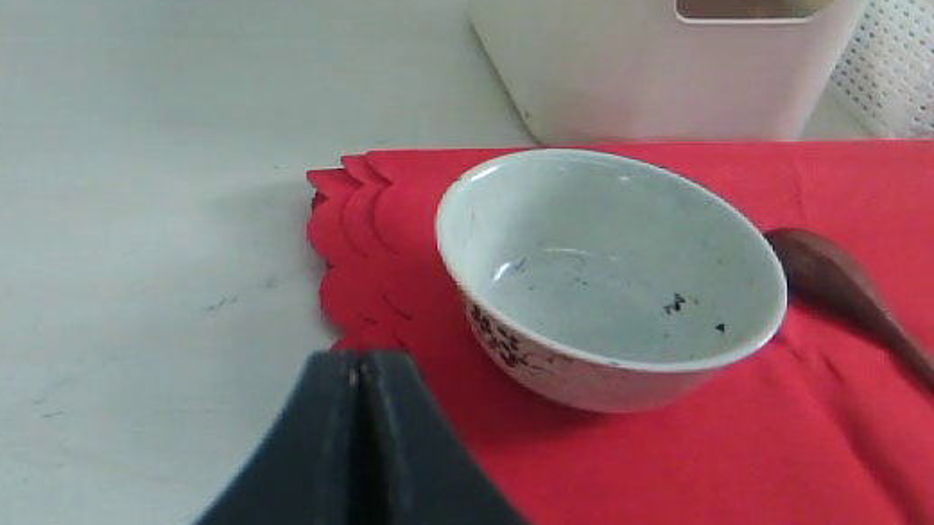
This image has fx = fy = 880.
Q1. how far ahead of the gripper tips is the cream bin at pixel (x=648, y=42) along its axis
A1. 31.3 centimeters.

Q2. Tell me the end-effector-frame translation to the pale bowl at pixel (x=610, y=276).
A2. Right 11.2 centimeters, down 10.8 centimeters, forward 25.5 centimeters.

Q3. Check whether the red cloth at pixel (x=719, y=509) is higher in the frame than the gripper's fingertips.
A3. No.

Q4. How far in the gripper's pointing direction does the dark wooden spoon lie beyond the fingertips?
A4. 23.7 centimeters.

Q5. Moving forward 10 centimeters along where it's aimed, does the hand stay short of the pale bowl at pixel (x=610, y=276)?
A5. Yes.

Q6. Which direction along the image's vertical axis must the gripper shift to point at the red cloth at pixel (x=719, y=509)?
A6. Down.

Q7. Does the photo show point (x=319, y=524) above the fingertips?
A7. No.

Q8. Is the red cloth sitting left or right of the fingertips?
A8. Right.

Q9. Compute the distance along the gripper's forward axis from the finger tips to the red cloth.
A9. 14.4 centimeters.

